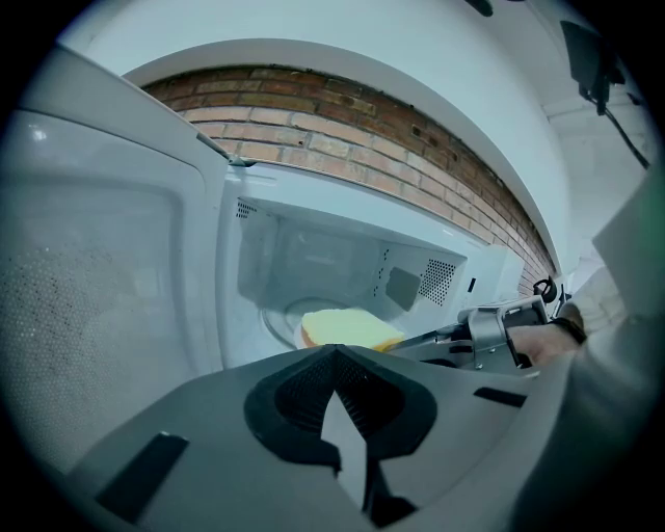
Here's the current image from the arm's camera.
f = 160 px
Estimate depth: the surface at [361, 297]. 17.3in.
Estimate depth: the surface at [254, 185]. 4.5in.
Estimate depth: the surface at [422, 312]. 9.6in.
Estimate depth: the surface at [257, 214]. 7.1in.
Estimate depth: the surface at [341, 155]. 15.0in.
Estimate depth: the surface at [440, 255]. 8.8in.
